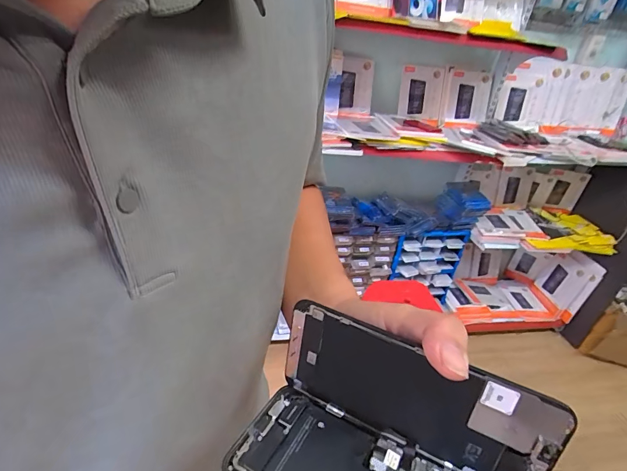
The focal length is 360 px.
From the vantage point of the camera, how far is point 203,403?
0.272 m

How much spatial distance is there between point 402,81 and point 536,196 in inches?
36.40

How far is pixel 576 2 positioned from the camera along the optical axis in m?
1.467

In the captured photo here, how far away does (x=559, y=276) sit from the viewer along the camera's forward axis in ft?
6.259

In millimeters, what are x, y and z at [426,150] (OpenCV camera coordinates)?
(428, -320, 1369)

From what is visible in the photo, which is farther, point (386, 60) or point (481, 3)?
point (386, 60)

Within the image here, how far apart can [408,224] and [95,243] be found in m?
1.491

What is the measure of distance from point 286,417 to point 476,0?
5.519 feet

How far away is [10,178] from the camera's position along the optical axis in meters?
0.146

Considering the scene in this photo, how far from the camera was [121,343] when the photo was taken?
20.0 cm

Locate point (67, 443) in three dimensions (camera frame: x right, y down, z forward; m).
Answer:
(-0.142, 0.120, 0.209)

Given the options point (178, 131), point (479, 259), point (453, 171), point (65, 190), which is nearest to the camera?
point (65, 190)

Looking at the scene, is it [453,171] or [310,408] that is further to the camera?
[453,171]

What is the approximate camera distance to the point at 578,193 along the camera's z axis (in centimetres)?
183.6

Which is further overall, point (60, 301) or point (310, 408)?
point (310, 408)

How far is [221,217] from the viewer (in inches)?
8.42

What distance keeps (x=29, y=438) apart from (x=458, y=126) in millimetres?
1651

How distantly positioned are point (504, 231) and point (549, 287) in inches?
22.76

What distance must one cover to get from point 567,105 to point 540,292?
38.14 inches

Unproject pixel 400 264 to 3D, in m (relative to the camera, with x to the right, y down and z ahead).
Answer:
(0.408, 0.135, 1.698)

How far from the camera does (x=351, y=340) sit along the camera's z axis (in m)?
0.226

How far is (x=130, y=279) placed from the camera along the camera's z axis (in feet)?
0.607

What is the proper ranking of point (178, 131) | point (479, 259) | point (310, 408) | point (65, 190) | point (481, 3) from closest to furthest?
1. point (65, 190)
2. point (178, 131)
3. point (310, 408)
4. point (481, 3)
5. point (479, 259)
